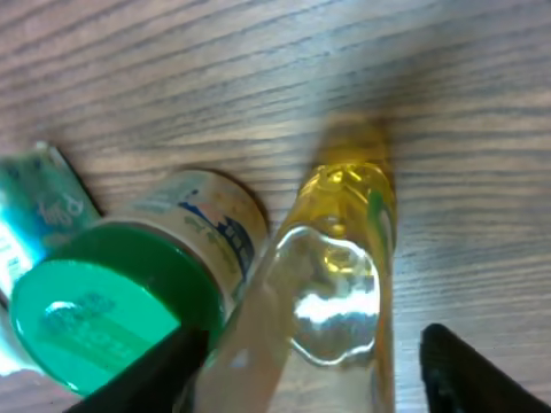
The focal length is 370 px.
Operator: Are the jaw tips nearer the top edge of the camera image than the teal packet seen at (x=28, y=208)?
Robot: No.
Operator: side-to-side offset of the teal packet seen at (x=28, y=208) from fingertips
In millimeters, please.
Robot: My estimate is 130 mm to the left.
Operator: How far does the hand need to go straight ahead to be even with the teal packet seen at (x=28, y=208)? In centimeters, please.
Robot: Approx. 7.3 cm.
